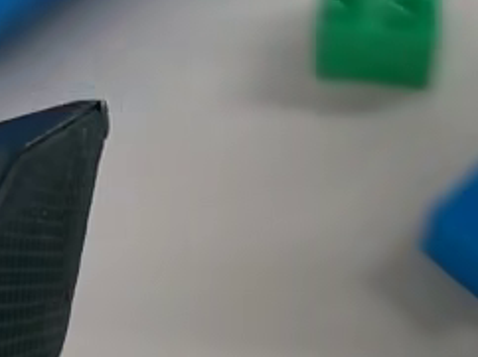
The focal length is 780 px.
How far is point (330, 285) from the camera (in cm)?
16.9
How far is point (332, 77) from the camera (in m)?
0.21
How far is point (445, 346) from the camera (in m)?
0.16
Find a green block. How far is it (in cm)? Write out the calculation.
Position in the image: (380, 0)
Edge pixels: (319, 9), (439, 22)
Size in the image = sqrt((439 - 319)^2 + (22 - 9)^2) = 121 px
Actual size ≈ 3.1 cm
Depth = focal length * actual size / size in the image = 780 * 3.1 / 121 = 20.0 cm
